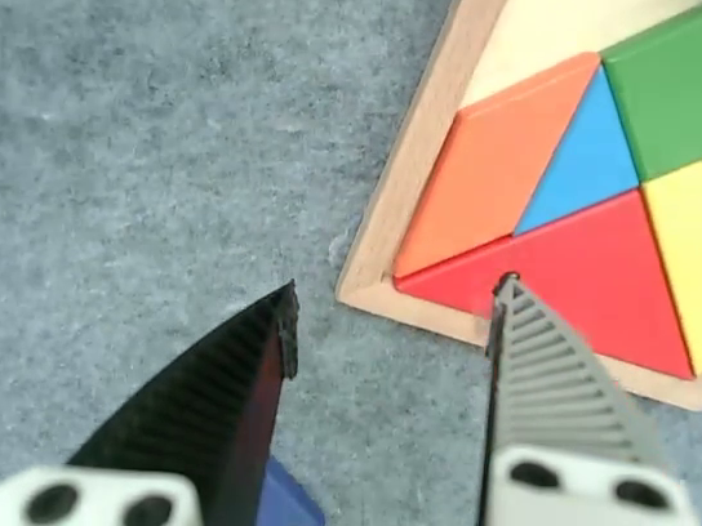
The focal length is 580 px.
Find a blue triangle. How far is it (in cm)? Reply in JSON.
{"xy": [591, 168], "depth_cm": 14.8}
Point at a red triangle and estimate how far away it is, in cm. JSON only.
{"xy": [591, 262], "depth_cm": 15.9}
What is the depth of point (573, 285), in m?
0.162
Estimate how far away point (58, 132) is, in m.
0.157
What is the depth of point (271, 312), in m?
0.117
